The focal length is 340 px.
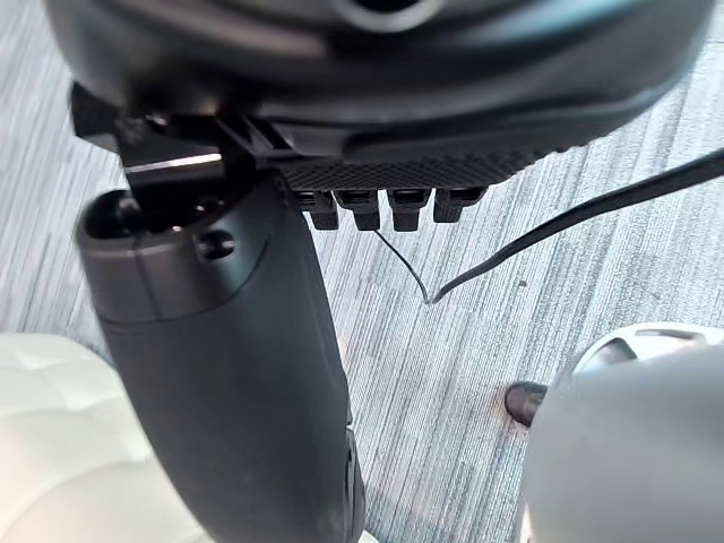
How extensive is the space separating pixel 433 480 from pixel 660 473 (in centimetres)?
50.8

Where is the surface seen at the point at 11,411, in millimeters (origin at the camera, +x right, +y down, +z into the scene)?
(-514, 192, 473)

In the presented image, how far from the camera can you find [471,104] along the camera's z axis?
41 mm

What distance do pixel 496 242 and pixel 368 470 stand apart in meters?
0.453

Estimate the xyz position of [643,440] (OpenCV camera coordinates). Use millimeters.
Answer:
(107, 64, 133)

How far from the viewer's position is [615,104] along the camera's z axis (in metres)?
0.043

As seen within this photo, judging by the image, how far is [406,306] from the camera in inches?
24.33

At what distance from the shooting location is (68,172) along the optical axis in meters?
0.861

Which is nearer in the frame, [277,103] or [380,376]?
[277,103]

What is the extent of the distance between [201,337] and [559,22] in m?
0.056

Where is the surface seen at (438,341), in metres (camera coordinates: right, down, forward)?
(0.117, 0.111, 0.590)

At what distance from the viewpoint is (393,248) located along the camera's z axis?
642 mm

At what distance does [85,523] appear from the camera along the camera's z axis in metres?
0.368

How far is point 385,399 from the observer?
1.993ft

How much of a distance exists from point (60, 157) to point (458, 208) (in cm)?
116.9

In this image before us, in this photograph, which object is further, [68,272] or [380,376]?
[68,272]

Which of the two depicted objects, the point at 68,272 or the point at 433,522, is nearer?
the point at 433,522

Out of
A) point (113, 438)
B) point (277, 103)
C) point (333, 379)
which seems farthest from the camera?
point (113, 438)

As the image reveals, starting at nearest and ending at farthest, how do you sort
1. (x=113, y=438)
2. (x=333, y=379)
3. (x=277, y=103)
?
(x=277, y=103) < (x=333, y=379) < (x=113, y=438)

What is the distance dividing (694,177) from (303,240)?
166 mm

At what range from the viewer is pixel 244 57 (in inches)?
1.37

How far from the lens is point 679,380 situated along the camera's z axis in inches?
5.49

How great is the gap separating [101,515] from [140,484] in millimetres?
63
